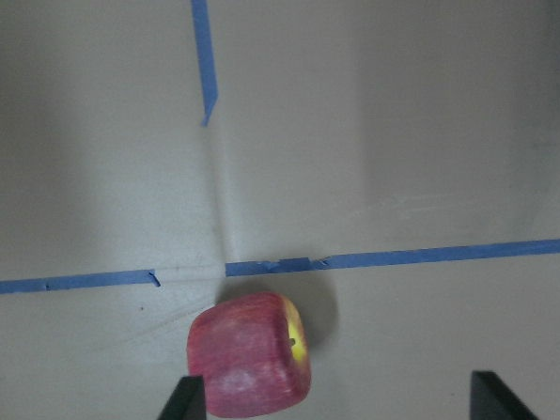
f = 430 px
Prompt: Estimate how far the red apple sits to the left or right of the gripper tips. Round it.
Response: left 4 centimeters

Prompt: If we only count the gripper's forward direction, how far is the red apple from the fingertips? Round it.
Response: 9 centimeters

